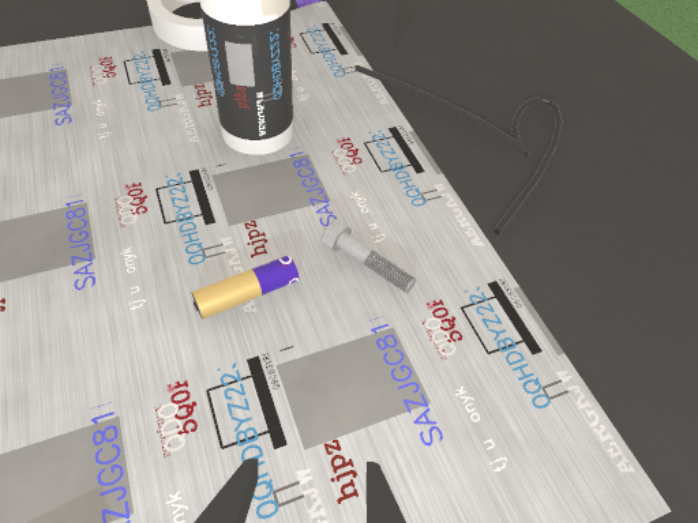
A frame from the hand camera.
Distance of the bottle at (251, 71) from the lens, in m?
0.362
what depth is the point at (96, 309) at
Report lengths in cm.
33.2
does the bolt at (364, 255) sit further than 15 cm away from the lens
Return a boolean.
True
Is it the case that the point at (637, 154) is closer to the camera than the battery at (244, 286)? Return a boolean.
False
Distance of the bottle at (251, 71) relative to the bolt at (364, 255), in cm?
14.6
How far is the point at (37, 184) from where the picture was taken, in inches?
15.3
